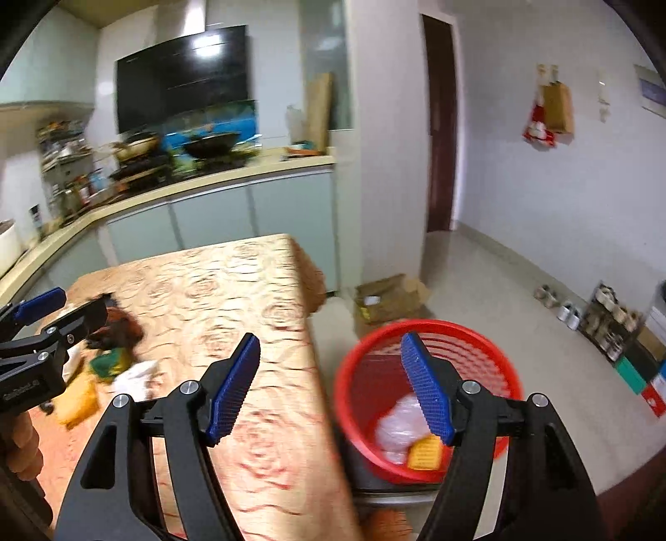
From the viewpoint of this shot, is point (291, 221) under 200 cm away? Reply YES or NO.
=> YES
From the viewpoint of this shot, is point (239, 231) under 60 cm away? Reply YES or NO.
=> NO
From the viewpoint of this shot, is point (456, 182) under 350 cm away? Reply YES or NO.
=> YES
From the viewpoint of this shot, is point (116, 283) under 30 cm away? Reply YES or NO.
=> NO
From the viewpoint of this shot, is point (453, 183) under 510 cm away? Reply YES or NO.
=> YES
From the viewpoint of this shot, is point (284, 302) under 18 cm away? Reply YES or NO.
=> NO
